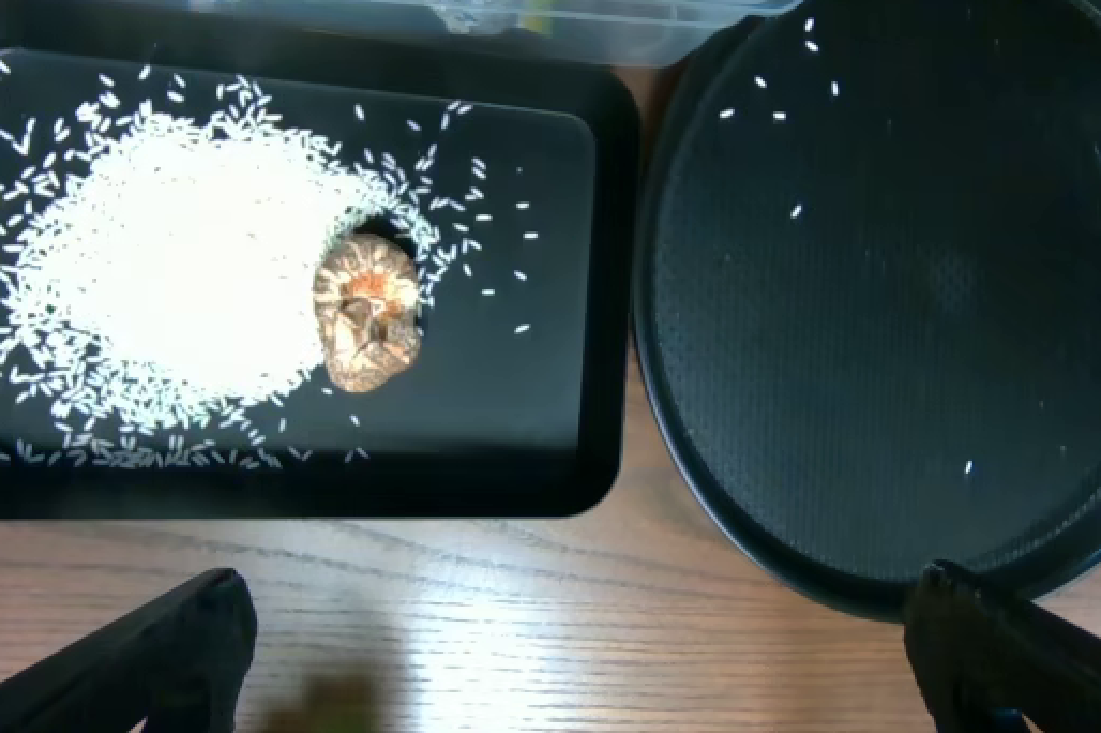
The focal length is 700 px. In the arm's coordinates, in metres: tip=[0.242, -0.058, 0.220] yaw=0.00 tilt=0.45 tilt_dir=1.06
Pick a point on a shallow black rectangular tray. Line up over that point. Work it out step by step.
Shallow black rectangular tray: at (487, 431)
Where the gripper would land: (464, 395)
Error right in the image: about 0.011 m
Error up in the image: about -0.017 m
Image right, in the arm's axes = (cos(yaw), sin(yaw)) = (cos(0.00), sin(0.00)) = (1.000, 0.000)
Image up, in the arm's axes = (-sin(yaw), cos(yaw)) = (0.000, 1.000)
Move = error right * image right + error up * image up = 0.011 * (1.000, 0.000) + (-0.017) * (0.000, 1.000) = (0.011, -0.017) m
Goal = tip + move = (0.242, -0.058) + (0.011, -0.017) = (0.253, -0.075) m
Length of the move = sqrt(0.011^2 + (-0.017)^2) = 0.02025 m
Lined up to begin with (within 0.02 m)? 0.02025 >= 0.02, so no
